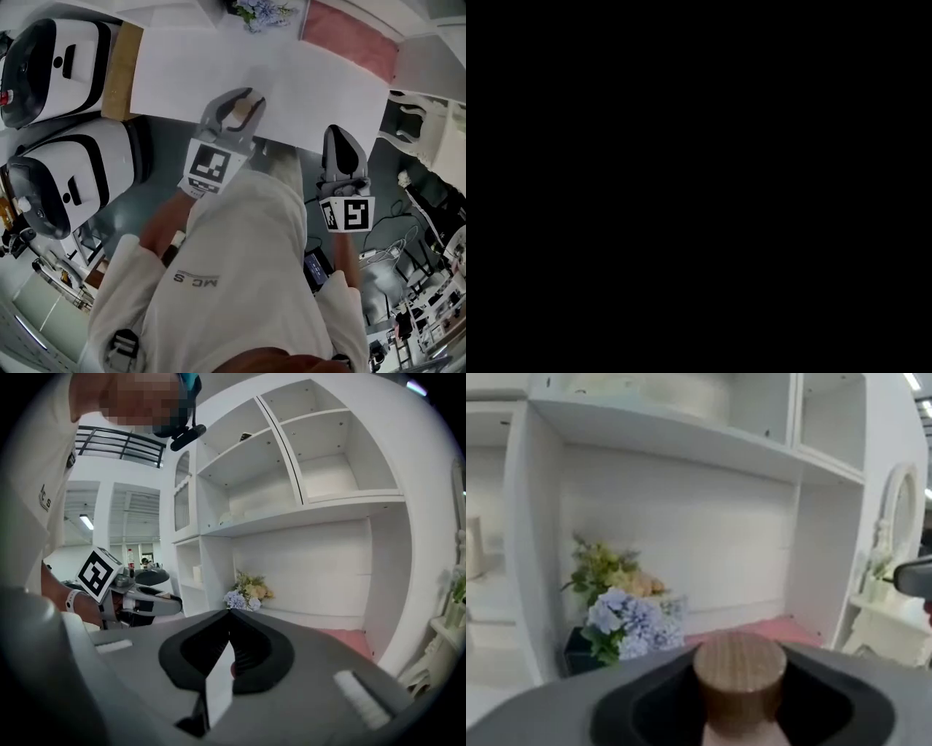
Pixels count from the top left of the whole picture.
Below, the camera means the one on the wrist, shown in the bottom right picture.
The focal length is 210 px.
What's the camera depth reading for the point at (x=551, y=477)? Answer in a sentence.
The depth at the point at (x=551, y=477) is 341 mm.

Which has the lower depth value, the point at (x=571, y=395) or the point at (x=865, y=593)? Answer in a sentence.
In the depth comparison of the point at (x=571, y=395) and the point at (x=865, y=593), the closer one is the point at (x=571, y=395).

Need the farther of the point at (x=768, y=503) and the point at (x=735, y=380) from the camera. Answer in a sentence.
Comparing how far the point at (x=768, y=503) and the point at (x=735, y=380) are from the camera, the farther is the point at (x=768, y=503).

